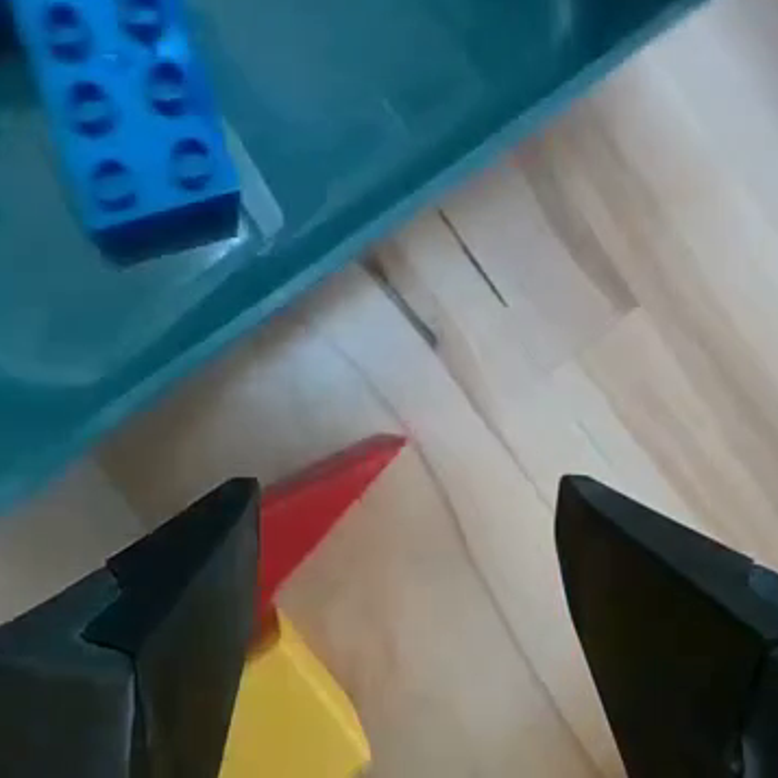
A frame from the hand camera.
the red block @ (323, 500) L-R distance from jaws:
Left by 13 millimetres.
remaining stroke from fingertips to the red block @ (323, 500):
23 millimetres.
